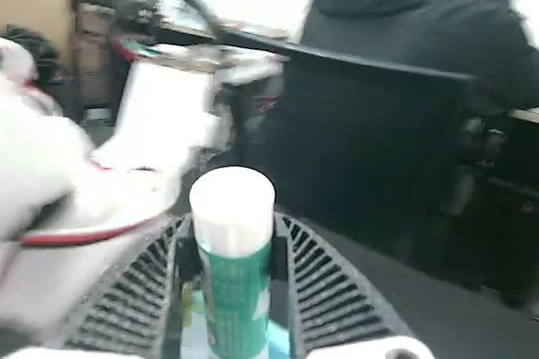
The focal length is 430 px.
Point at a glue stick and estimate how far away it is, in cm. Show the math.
Pixel: (232, 284)
Edges: (202, 277), (270, 277)
Span in the image = 270 - 202 = 68 px
True span: about 2.0 cm
Distance from the camera = focal length * true span / span in the image = 430 * 2.0 / 68 = 12.6 cm
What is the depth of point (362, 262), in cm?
46.4
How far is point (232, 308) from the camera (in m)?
0.13
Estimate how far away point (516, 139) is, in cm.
141.8
